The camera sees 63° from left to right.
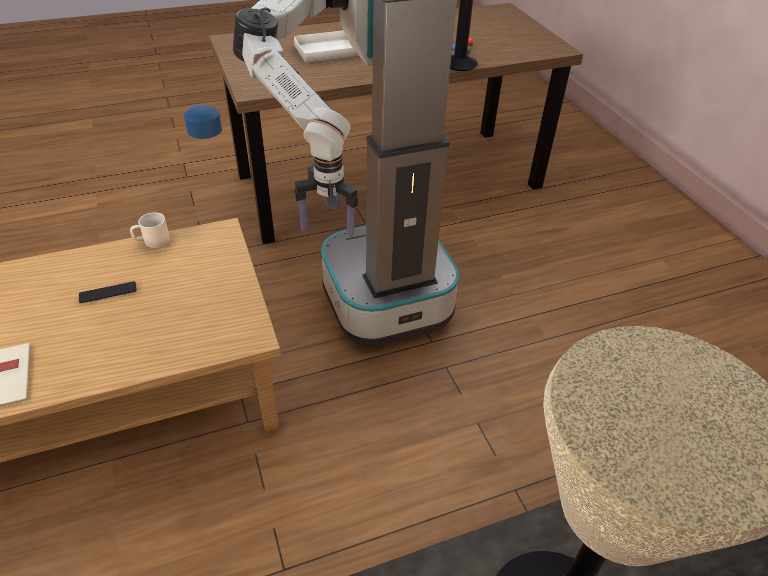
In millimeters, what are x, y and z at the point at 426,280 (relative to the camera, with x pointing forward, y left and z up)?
(2421, -165, 29)

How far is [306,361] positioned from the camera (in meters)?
2.472

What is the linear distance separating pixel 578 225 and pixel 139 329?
2.178m

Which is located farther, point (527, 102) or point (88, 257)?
point (527, 102)

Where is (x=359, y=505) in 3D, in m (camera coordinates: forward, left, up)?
(2.035, 0.080, -0.709)

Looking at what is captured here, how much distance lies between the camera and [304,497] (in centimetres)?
205.0

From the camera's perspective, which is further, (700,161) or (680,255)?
(700,161)

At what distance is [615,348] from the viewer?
0.873 m

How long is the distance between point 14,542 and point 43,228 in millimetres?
1638

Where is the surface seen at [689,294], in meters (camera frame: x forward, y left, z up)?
(2.813, -1.376, -0.029)

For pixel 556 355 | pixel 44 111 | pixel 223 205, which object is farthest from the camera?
pixel 44 111

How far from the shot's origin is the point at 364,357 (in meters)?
2.494

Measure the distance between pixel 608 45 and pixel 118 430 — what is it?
135.75 inches

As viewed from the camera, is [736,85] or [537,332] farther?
[736,85]

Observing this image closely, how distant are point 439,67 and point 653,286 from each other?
62.79 inches

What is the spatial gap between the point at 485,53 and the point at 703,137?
1.313 meters

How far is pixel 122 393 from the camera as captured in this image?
180.4 cm

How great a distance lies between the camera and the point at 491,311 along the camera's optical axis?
8.865 ft

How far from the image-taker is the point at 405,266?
232.6cm

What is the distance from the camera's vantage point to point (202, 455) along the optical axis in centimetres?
215.4

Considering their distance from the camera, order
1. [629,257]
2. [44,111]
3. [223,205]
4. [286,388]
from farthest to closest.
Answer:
[44,111]
[223,205]
[629,257]
[286,388]

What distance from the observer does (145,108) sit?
3946 millimetres

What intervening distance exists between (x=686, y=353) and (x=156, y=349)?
151.7 cm
